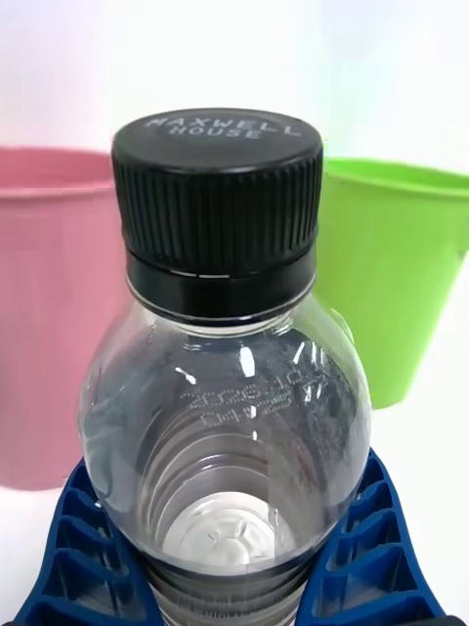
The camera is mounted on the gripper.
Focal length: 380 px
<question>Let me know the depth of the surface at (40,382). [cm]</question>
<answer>About 24.0 cm from the camera.</answer>
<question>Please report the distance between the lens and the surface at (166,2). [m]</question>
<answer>About 0.302 m.</answer>
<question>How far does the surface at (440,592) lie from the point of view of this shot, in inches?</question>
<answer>Its depth is about 9.5 in.</answer>
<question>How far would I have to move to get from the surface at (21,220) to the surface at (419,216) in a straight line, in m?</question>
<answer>The distance is about 0.265 m.</answer>
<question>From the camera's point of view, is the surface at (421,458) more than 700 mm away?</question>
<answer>no</answer>
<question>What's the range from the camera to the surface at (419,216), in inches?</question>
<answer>The surface at (419,216) sits about 11.3 in away.</answer>
